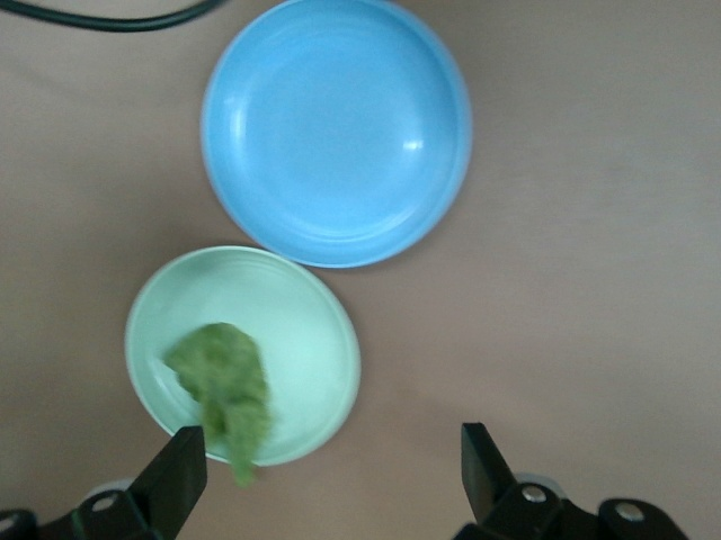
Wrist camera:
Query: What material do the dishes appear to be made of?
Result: The dishes appear to be made of smooth plastic.
Query: From where the camera is, is point (446, 478) the more distant one compared to point (468, 102)? Format: JSON
Result: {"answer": true}
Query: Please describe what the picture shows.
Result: The picture shows a blue plate and a mint green plate holding a green leafy item on a brownish surface, with black gripper fingers at the bottom edge and part of a dark cable at the top left.
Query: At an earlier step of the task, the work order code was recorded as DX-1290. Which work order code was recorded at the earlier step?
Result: The recorded work order code was DX-1290.
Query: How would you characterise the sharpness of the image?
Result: The image is somewhat soft and slightly blurred.
